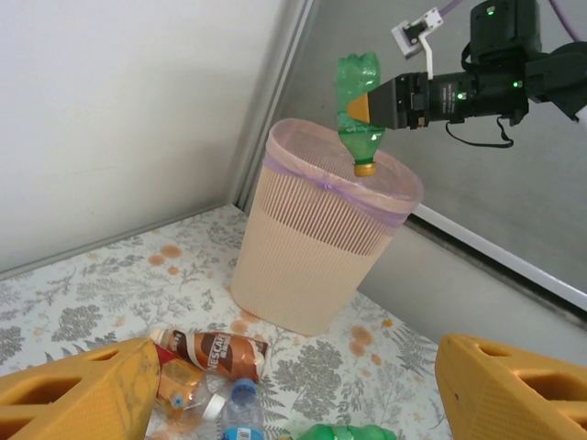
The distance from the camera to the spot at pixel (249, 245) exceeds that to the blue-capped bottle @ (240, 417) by 0.142 meters.
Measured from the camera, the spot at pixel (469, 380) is 0.078 meters away.
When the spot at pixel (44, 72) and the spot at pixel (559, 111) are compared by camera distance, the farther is the spot at pixel (559, 111).
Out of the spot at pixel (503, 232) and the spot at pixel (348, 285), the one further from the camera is the spot at pixel (503, 232).
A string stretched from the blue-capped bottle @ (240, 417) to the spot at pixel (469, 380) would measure 0.435 meters.
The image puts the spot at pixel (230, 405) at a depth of 0.454 meters.
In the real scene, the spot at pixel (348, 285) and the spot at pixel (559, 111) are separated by 0.495 meters, point to point.
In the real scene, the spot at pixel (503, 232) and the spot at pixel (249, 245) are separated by 0.527 meters, point to point.
